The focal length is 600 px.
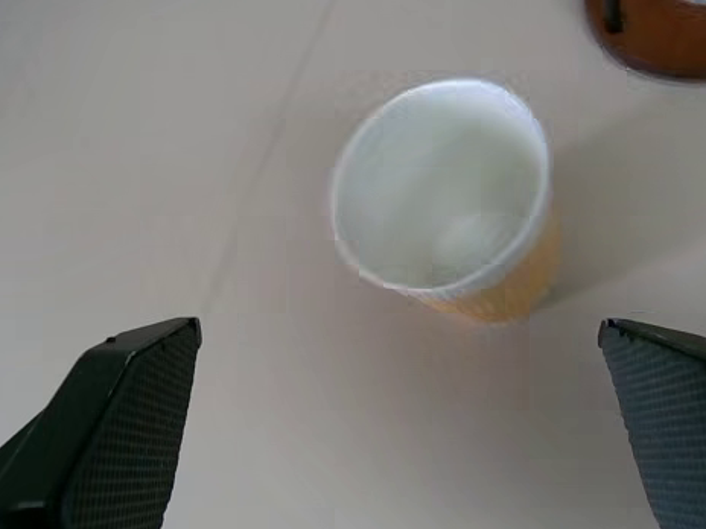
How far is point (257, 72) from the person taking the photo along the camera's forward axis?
0.376 metres

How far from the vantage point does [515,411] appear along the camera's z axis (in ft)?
0.802

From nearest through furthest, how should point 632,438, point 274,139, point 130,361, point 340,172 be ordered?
point 130,361
point 632,438
point 340,172
point 274,139

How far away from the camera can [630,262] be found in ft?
0.805

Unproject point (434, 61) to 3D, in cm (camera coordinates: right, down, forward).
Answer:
(4.2, -10.6, 31.9)

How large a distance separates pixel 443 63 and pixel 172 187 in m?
0.182

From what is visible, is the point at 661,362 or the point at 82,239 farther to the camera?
the point at 82,239

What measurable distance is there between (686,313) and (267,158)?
9.02 inches

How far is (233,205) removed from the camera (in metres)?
0.353

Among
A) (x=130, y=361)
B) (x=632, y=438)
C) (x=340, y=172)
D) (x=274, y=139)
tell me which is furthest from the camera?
(x=274, y=139)

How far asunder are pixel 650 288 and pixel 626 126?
74mm

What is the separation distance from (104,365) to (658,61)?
264 millimetres

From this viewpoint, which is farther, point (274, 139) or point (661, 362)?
point (274, 139)

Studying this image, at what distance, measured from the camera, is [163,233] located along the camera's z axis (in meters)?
0.373

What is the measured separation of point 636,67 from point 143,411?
26.6cm

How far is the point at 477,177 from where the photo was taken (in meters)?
0.235

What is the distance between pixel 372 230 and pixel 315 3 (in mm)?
208

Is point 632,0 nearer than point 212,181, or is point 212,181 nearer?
point 632,0

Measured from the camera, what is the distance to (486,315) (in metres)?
0.236

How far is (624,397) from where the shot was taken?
99 millimetres

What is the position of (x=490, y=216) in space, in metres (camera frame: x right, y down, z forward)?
(0.058, -0.020, 0.257)

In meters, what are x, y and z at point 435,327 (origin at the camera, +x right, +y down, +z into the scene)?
(0.037, 0.028, 0.270)

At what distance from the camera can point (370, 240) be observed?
224 millimetres
